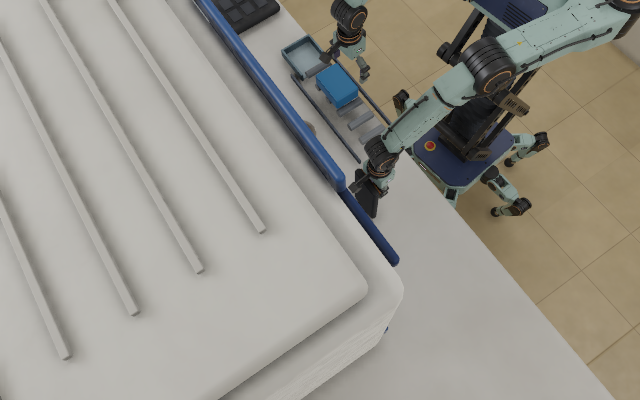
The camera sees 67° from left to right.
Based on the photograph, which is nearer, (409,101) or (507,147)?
(507,147)

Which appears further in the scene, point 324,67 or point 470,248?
point 324,67

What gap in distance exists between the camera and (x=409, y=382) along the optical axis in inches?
52.29

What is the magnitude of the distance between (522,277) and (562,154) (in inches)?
26.03

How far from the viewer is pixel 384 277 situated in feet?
2.222

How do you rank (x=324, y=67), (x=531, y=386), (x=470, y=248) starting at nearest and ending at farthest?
(x=531, y=386) < (x=470, y=248) < (x=324, y=67)

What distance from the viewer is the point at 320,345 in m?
0.653

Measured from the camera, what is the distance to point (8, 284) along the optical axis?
0.671 metres

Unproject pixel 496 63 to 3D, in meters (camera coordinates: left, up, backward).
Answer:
(-0.367, 0.284, -1.002)

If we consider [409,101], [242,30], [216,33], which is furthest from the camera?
[409,101]

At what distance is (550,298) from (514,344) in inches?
34.78

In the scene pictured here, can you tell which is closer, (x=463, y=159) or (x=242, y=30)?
(x=242, y=30)

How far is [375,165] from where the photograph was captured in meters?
1.195

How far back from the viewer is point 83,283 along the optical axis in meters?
0.665

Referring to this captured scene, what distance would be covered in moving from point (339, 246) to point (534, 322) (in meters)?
0.949

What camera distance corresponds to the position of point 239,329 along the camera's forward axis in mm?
628

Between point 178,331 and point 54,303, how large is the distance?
181mm

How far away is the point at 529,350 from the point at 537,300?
2.774ft

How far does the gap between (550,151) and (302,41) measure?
1.375 metres

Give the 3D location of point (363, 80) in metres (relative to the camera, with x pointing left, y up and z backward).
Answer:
(-0.122, 0.335, -1.351)

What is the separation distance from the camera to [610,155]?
91.37 inches

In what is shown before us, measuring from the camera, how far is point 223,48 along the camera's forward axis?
0.847 meters

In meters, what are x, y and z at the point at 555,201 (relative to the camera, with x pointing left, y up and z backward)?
(-1.103, -0.007, -2.256)
